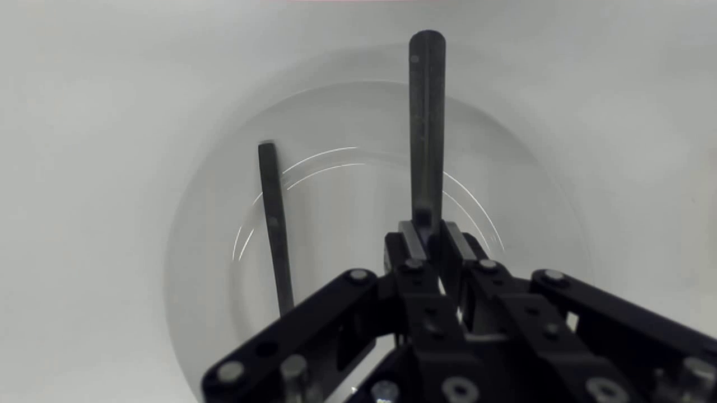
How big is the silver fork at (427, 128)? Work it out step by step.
Actual span ≈ 8.4 cm
Edge pixels: (427, 29), (427, 229)
Apparent span = 229 - 29 = 200 px
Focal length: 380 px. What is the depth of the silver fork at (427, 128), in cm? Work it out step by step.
Distance from the camera = focal length * actual span / apparent span = 380 * 8.4 / 200 = 16.0 cm
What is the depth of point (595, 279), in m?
0.223
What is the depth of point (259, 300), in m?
0.257
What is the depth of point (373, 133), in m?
0.231
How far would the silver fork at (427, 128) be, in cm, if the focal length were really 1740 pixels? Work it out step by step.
Distance from the camera = focal length * actual span / apparent span = 1740 * 8.4 / 200 = 73.1 cm
